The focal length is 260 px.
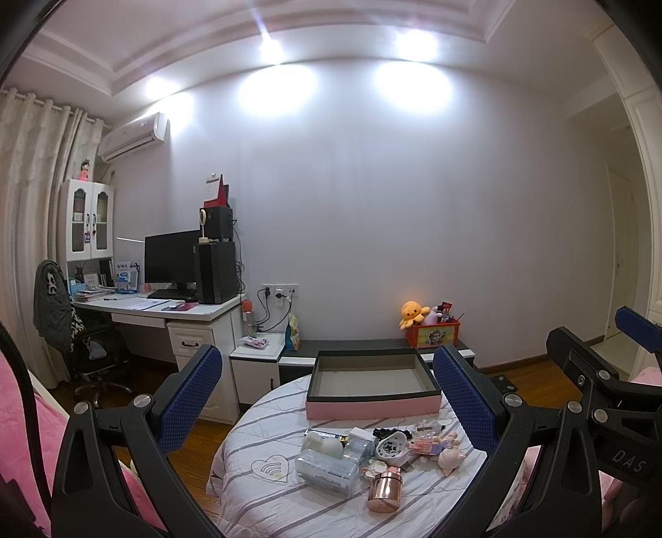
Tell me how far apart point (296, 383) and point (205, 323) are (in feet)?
2.605

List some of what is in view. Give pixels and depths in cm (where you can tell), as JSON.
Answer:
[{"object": "red toy box", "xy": [432, 333], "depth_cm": 141.4}, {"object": "round table", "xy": [265, 505]}, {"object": "empty pink box", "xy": [372, 408], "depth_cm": 43.9}, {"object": "office chair", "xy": [89, 352]}, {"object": "clear plastic case", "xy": [327, 472]}, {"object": "rose-gold jar", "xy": [385, 491]}]

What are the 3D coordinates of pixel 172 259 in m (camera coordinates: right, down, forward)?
(-1.058, -0.090, 1.541)

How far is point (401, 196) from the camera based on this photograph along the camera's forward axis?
155.8cm

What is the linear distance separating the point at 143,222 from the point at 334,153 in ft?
5.332

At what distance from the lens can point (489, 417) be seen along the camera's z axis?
59 mm

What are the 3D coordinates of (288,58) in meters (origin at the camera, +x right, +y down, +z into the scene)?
(-0.288, -1.673, 1.454)

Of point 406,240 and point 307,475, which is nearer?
point 307,475

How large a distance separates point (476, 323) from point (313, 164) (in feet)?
5.226

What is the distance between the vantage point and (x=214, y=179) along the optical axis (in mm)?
1392

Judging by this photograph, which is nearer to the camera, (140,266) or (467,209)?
(467,209)

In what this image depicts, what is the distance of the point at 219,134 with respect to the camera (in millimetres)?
1600

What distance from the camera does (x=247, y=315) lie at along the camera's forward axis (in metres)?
1.564

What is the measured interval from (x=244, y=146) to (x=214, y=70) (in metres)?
0.828

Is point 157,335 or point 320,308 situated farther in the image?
point 157,335

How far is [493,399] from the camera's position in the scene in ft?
0.212

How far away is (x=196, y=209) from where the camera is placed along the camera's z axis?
65.38 inches

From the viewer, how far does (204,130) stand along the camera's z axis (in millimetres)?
1604
